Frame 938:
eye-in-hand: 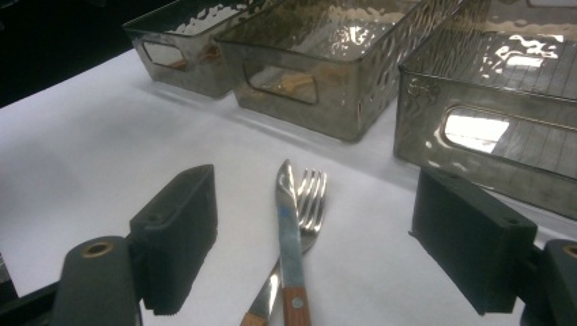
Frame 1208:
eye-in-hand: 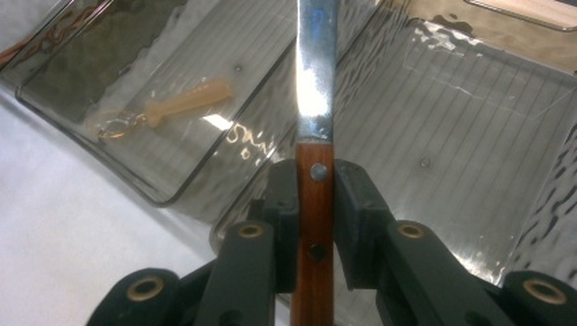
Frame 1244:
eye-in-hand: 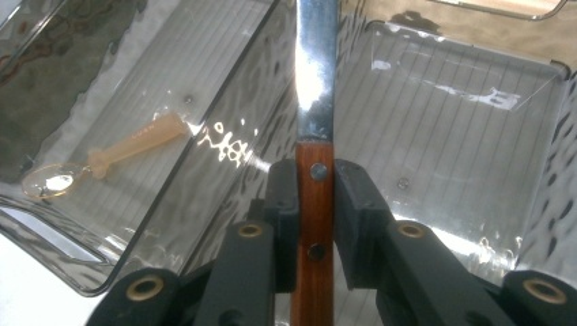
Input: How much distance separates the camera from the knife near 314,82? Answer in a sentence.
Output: The camera is separated from the knife near 314,82 by 8.6 centimetres.
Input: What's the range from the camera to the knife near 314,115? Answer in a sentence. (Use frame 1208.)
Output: From where the picture was taken, the knife near 314,115 is about 8.7 centimetres away.
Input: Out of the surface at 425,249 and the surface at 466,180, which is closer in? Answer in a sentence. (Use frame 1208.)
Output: The nearer to the camera, of the surface at 425,249 and the surface at 466,180, is the surface at 425,249.
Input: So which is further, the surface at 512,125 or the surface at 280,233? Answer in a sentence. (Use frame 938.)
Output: Of the surface at 512,125 and the surface at 280,233, the one farther from the camera is the surface at 512,125.
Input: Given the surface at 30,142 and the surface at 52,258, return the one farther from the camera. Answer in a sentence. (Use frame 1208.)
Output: Checking the surface at 30,142 against the surface at 52,258, the farther from the camera turns out to be the surface at 30,142.
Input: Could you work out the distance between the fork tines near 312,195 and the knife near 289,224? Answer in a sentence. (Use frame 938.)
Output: In the real scene, the fork tines near 312,195 and the knife near 289,224 are separated by 3.3 centimetres, point to point.
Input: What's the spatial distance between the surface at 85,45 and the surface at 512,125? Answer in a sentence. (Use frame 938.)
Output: Taking depth into account, the surface at 85,45 and the surface at 512,125 are 68.6 centimetres apart.
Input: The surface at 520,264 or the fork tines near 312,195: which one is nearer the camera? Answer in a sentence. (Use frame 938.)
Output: The surface at 520,264 and the fork tines near 312,195 differ in depth, and the closer of them is the surface at 520,264.
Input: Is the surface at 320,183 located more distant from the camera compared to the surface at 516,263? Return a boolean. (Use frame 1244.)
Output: false
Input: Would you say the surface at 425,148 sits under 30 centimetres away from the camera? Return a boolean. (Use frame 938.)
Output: true
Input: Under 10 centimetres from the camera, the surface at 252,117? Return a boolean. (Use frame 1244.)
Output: false
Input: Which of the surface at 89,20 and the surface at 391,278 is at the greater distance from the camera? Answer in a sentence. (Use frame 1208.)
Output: Between the surface at 89,20 and the surface at 391,278, the one lying at greater depth is the surface at 89,20.
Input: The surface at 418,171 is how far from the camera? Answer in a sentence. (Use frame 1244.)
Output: The surface at 418,171 is at a depth of 20.4 centimetres.
